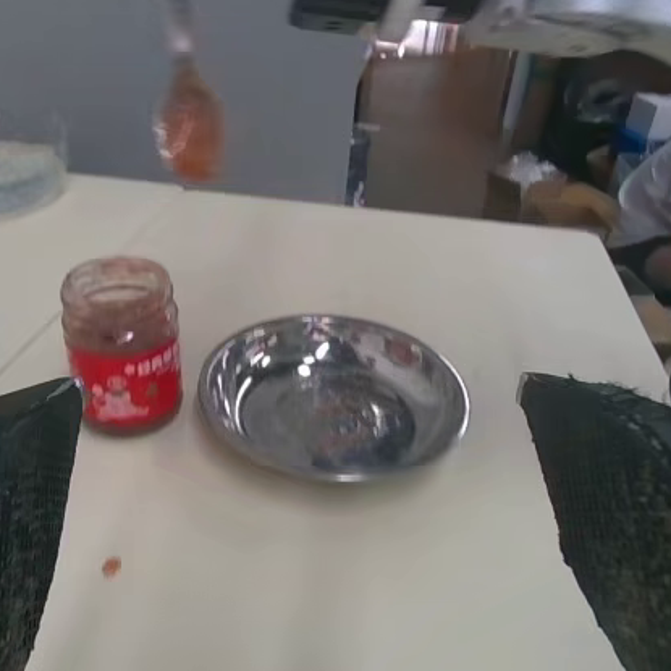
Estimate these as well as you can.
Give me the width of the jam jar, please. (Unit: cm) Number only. 5.4
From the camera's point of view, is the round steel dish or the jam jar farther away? round steel dish
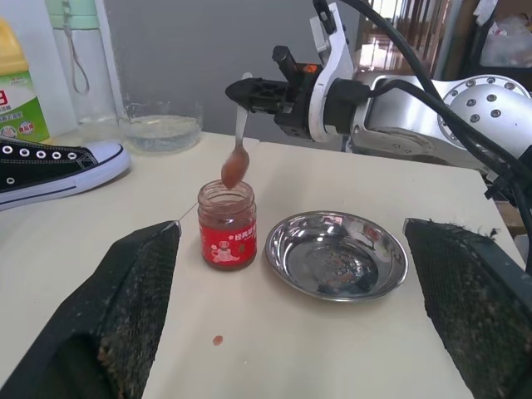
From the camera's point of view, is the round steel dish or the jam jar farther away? round steel dish
